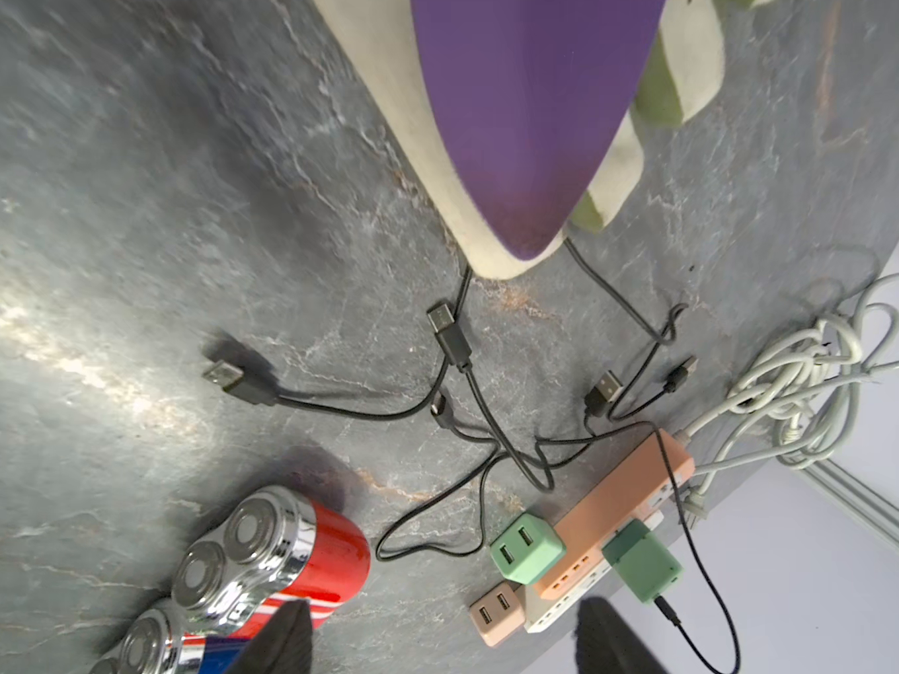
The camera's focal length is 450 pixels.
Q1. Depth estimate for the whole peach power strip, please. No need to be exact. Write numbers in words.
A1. Three hundred fifty-three millimetres.

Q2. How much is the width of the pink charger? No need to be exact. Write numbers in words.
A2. Forty-three millimetres.

